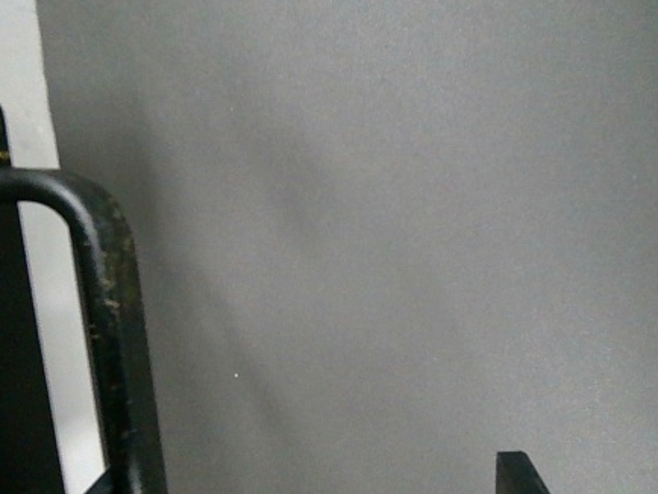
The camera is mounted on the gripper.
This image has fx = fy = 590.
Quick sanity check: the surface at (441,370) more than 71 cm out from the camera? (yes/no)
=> no
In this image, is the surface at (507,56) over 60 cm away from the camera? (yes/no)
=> no
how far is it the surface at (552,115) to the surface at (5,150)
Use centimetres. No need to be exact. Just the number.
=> 22
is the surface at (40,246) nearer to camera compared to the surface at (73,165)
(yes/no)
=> yes
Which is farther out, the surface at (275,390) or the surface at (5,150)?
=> surface at (275,390)
